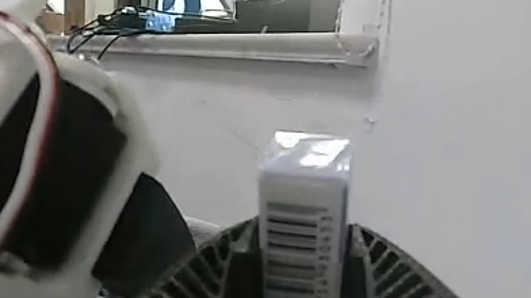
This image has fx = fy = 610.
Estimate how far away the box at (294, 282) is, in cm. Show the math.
True span ≈ 1.6 cm
Edge pixels: (263, 282), (342, 282)
Span in the image = 342 − 263 = 79 px
Depth = focal length × true span / span in the image = 610 × 1.6 / 79 = 12.4 cm
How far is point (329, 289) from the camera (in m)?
0.12
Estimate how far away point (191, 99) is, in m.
0.89
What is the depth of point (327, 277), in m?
0.12
